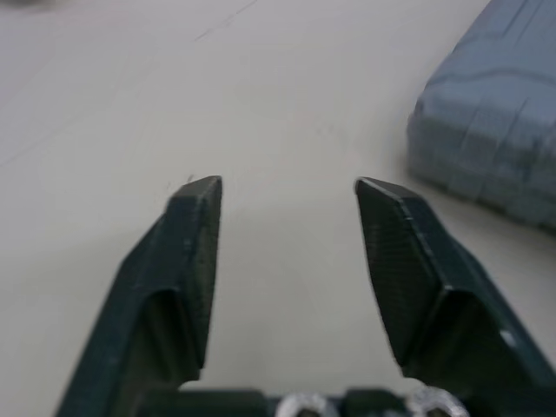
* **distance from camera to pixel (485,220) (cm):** 14.9
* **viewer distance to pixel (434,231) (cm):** 6.5
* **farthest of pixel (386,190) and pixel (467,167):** pixel (467,167)
